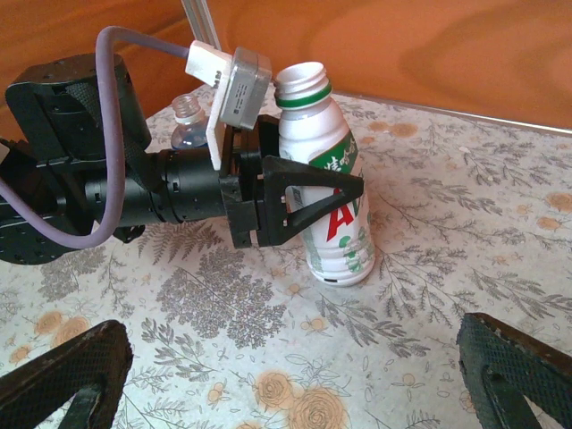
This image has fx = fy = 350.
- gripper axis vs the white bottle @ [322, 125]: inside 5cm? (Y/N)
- Y
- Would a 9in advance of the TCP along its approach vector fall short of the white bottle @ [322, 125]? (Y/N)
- N
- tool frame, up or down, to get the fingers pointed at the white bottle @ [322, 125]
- up
